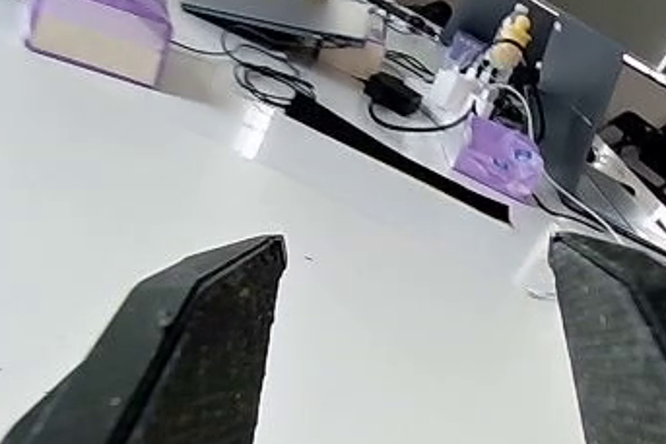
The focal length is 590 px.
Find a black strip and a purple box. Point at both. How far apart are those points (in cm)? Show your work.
Black strip: pixel (307, 111), depth ≈ 64.2 cm
Purple box: pixel (82, 24), depth ≈ 46.9 cm
Gap across the image ≈ 15.5 cm
Depth gap = 64.2 - 46.9 = 17.3 cm
Total distance = sqrt(gap across the image^2 + depth gap^2) = sqrt(15.5^2 + 17.3^2) = 23.2 cm
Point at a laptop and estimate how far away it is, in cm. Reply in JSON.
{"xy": [212, 8], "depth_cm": 75.9}
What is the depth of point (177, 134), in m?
0.472
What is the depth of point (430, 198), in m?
0.638
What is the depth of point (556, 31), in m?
1.063
